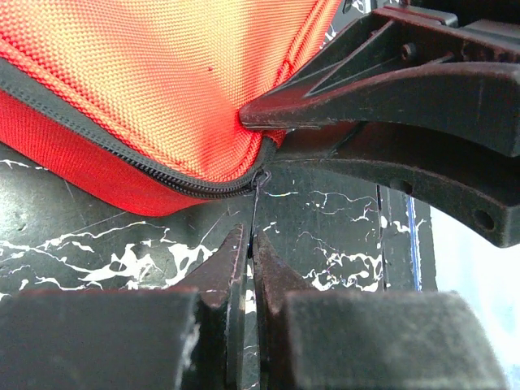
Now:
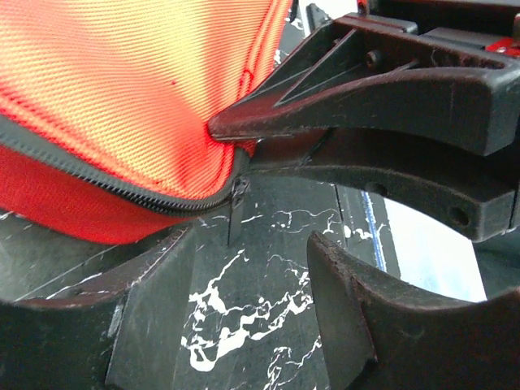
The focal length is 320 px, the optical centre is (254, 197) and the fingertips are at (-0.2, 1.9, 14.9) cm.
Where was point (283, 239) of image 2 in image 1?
[316, 218]
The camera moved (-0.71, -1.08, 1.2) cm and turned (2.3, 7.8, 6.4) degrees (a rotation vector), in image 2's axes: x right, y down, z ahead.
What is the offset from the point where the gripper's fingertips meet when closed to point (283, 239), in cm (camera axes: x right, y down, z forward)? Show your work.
Same point in image 1: (316, 218)
Lens distortion: small
Corrected for the turn = (316, 218) rotated by (-2.3, -7.8, -6.4) degrees = (275, 226)
Shift in y = 226 - 239 = -13 px
Pixels from centre = 226 - 197 = 29 px
Depth = (focal length * move down - pixels from centre * move ahead) / shift = (320 * (-1.08) - 29 * 1.2) / (-13) = (-345.6 - 34.8) / (-13) = -380.4 / (-13) = 29.3 cm
Right of the camera = (x - centre x) * depth / focal length = (283 - 254) * 29.3 / 320 = 2.7 cm
Down from the camera = (y - centre y) * depth / focal length = (239 - 197) * 29.3 / 320 = 3.8 cm
From the fingertips = (right, down, depth) - fingertips = (2.7, 3.8, 29.3) - (-0.2, 1.9, 14.9) = (2.9, 1.9, 14.4) cm
Between the fingers? no
